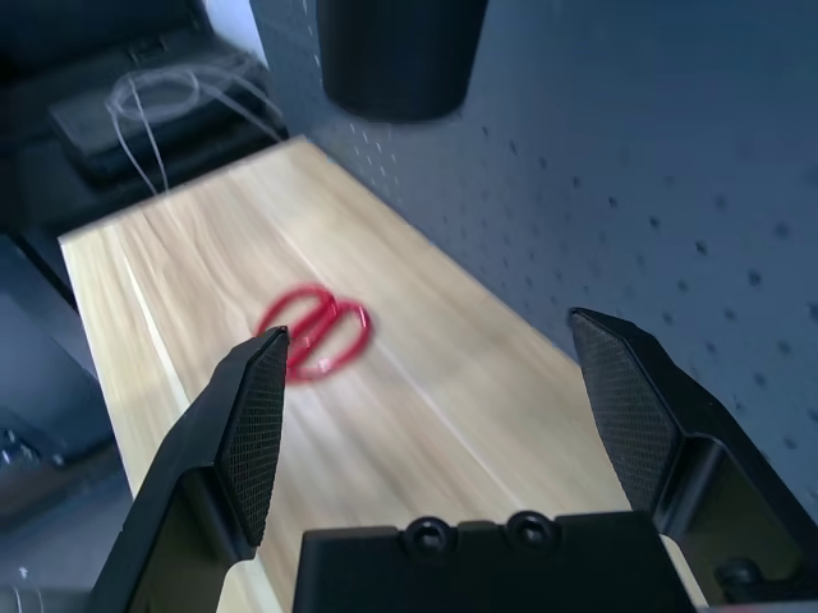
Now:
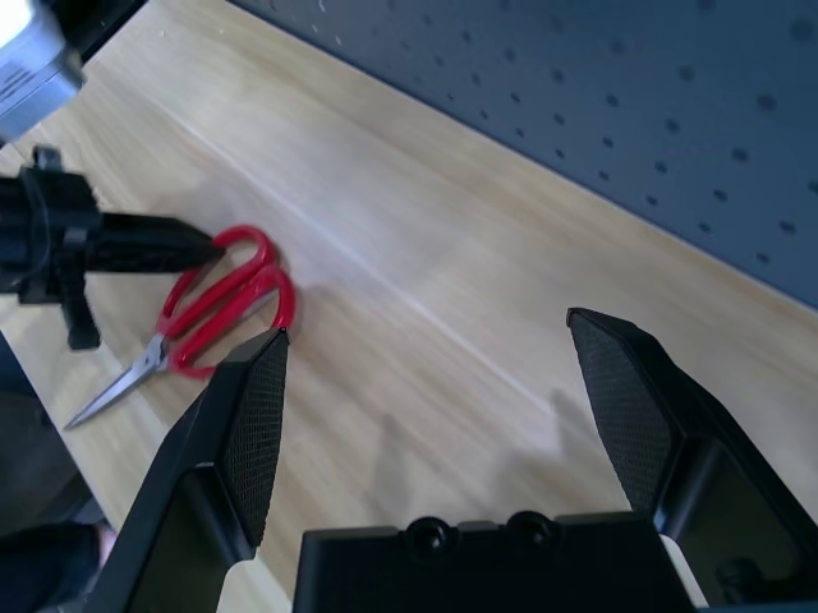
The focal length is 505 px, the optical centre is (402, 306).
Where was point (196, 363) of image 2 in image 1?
hidden
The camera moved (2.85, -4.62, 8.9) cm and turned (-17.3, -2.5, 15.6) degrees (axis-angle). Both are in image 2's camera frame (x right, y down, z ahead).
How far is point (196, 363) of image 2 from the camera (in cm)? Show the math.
Match in image 1: hidden, so can't triangulate
Depth ≈ 27.5 cm
